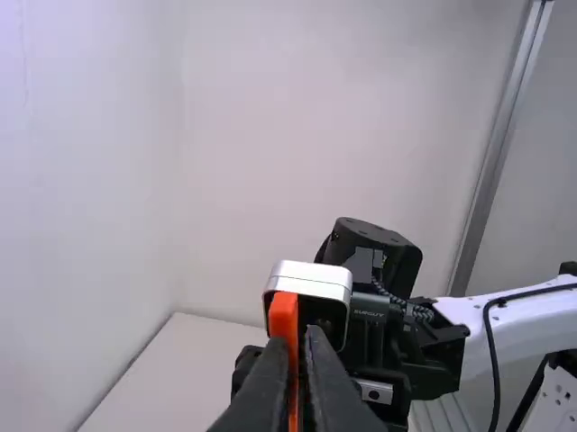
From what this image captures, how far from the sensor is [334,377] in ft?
0.217

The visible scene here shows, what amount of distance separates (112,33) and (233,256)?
61.0 cm

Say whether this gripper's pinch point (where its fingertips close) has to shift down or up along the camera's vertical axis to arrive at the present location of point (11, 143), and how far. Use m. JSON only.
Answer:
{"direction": "up", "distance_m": 0.133}

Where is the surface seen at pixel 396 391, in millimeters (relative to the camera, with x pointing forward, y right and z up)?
(199, 57, -98)

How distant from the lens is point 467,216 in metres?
0.900

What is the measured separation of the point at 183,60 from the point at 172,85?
74mm

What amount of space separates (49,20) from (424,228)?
86.6cm

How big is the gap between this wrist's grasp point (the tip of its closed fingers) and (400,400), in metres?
0.135

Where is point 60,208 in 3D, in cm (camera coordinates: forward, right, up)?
(55.5, -37.4, 1.8)

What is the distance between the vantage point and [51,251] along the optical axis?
548 millimetres

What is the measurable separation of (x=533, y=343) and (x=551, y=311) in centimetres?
3.4

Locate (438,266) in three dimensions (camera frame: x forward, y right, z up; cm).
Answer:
(95.4, 38.7, -12.9)

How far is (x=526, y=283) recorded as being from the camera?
3.065 ft

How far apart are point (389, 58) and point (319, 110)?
0.201 meters

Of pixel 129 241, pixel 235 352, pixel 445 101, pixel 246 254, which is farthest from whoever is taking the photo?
pixel 246 254

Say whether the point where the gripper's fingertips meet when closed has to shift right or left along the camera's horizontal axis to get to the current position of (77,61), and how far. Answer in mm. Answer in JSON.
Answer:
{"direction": "left", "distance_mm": 342}

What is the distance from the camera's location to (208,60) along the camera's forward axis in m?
0.875

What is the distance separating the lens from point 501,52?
2.600 feet

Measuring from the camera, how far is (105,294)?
71.4 centimetres

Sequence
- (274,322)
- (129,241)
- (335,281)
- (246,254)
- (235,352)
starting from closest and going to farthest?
(274,322)
(335,281)
(129,241)
(235,352)
(246,254)

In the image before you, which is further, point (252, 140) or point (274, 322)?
point (252, 140)

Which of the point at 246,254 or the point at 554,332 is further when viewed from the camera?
the point at 246,254

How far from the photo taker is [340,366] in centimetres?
7.1

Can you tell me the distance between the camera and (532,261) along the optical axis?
0.915 metres

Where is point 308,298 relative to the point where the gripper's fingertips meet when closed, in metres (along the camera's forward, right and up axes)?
(0.073, 0.005, -0.003)

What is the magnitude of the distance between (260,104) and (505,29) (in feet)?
1.921
